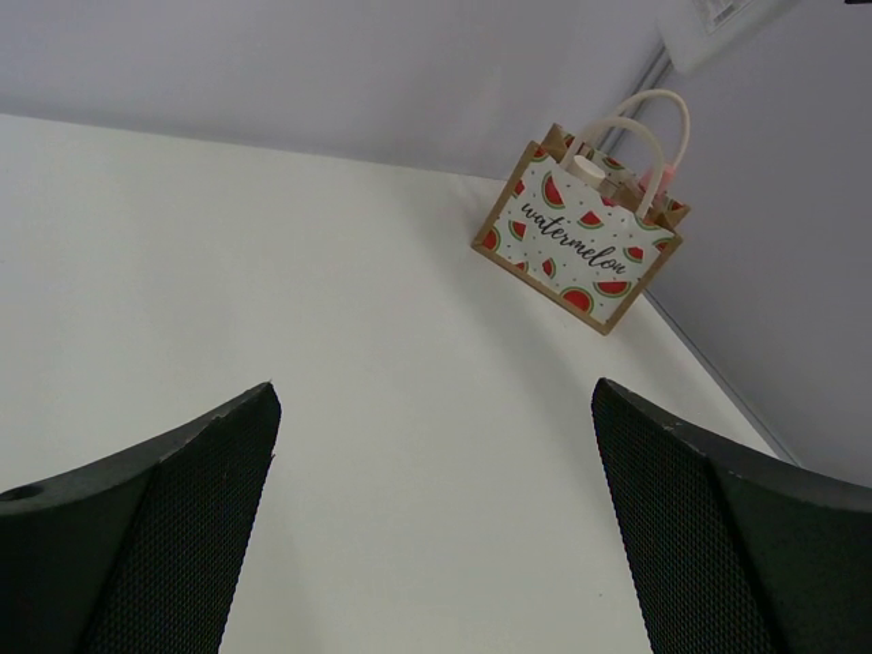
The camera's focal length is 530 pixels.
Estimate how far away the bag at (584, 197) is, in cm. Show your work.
Real span ≈ 21.4 cm
Edge pixels: (522, 156), (671, 255)
Span in pixels = √((671 − 522)² + (255 − 156)²) = 179 px
Distance from the camera = focal length × real span / span in pixels = 530 × 21.4 / 179 = 63.4 cm
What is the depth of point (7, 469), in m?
0.325
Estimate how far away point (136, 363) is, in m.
0.408
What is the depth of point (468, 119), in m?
0.815
